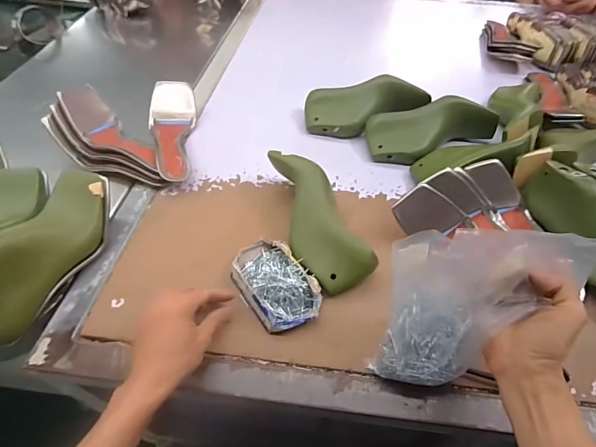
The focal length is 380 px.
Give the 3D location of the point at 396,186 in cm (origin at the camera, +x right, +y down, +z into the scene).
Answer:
(16.5, -6.2, 61.6)

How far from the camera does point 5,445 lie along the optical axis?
4.629 feet

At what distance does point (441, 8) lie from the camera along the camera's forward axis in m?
1.097

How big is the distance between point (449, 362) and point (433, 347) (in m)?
0.024

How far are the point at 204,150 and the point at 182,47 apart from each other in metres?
0.781

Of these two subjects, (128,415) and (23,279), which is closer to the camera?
(128,415)

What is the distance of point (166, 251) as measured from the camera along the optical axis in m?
0.555

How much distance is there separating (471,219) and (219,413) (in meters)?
0.650

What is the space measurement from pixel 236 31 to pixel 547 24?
774 mm

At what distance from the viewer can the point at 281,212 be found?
0.590 meters

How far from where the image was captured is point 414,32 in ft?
3.585

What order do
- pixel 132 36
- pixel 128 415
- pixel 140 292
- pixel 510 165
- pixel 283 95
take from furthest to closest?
pixel 132 36, pixel 283 95, pixel 510 165, pixel 140 292, pixel 128 415

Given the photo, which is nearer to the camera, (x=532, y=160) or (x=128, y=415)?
(x=128, y=415)

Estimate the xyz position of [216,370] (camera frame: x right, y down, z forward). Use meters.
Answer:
(-0.091, 0.166, 0.433)

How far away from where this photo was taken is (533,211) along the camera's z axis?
0.547m

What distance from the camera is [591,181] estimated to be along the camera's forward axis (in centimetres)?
49.6

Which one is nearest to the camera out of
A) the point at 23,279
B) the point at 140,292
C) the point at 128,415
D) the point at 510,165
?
the point at 128,415

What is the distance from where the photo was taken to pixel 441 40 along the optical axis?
1.056 m

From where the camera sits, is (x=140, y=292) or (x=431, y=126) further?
(x=431, y=126)

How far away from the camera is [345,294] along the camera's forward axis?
48.3 centimetres

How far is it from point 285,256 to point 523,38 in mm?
847

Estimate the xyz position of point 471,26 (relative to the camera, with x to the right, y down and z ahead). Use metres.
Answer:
(0.496, -0.561, 1.036)

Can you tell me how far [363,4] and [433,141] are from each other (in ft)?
2.383
